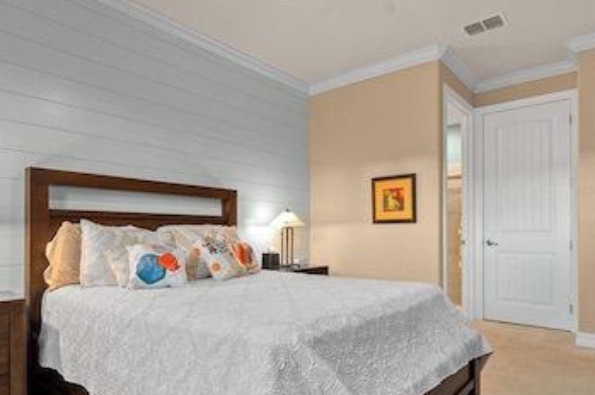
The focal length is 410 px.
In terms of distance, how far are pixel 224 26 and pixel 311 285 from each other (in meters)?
2.44

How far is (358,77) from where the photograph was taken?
4.61 meters

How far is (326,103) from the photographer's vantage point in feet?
16.1

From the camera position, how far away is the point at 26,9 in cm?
290

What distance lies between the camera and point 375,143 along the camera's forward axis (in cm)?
444

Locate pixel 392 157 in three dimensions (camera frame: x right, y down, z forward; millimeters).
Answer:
(1007, -399, 4294)

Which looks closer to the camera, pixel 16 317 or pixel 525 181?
pixel 16 317

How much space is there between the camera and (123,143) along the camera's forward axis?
10.8 feet

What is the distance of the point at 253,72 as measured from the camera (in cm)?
440

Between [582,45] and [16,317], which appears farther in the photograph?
[582,45]

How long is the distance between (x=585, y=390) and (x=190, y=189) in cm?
329

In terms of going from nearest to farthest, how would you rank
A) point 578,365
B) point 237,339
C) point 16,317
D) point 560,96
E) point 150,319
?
point 237,339 < point 150,319 < point 16,317 < point 578,365 < point 560,96

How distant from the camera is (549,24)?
3.56 m

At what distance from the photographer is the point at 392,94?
14.3 ft

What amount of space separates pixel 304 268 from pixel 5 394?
261 cm

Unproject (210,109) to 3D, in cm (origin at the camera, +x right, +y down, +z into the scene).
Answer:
(-78, -78, 393)

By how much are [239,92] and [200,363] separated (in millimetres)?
3224

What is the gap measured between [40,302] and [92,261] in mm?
453

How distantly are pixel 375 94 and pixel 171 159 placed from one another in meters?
2.25

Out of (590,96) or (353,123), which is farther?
(353,123)

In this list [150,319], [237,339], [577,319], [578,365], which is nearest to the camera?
[237,339]

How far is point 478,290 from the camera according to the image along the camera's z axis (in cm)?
474

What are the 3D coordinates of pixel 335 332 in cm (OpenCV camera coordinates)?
(14, 49, 144)
